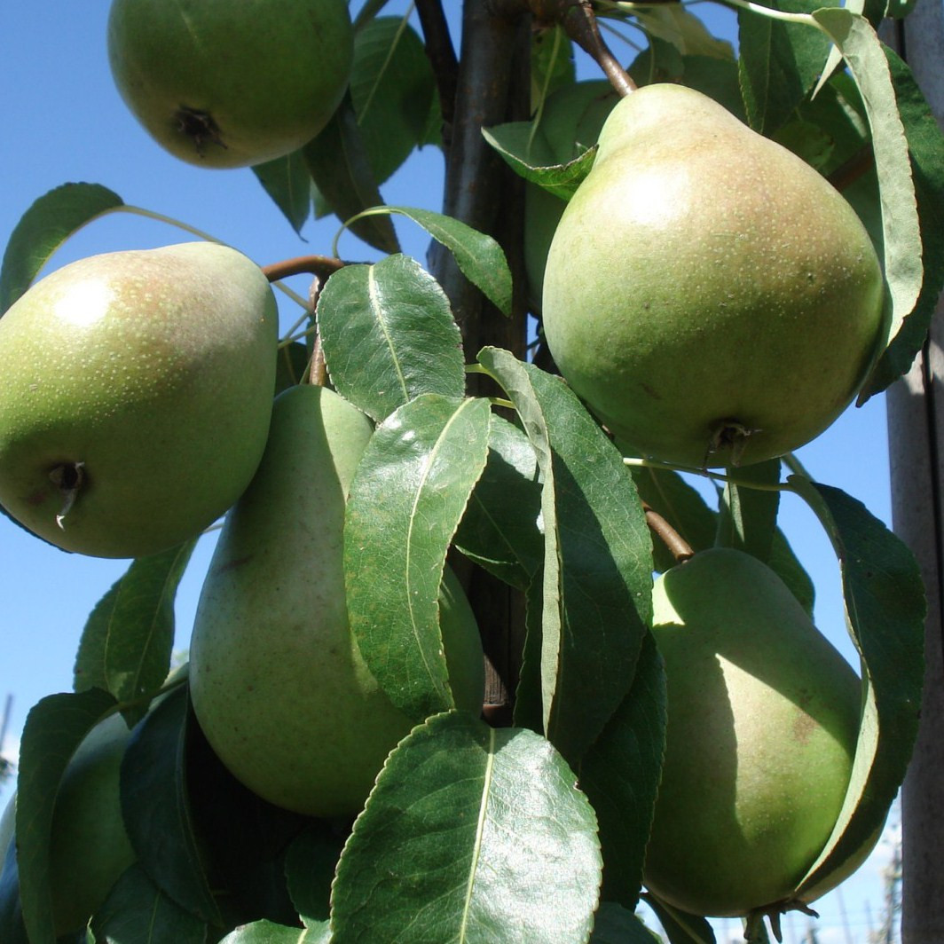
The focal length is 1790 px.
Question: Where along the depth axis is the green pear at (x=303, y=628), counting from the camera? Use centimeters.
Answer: It's roughly 40.4 centimeters from the lens.

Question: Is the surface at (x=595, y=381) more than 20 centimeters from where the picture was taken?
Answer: Yes.

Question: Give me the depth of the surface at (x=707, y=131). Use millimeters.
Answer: 429 millimeters or so.

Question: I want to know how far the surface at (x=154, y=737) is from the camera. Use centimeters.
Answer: Looks like 45.9 centimeters.

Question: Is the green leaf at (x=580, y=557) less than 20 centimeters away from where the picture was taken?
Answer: No.

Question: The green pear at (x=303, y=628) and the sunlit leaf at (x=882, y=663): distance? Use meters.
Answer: Around 0.136 meters, point to point.

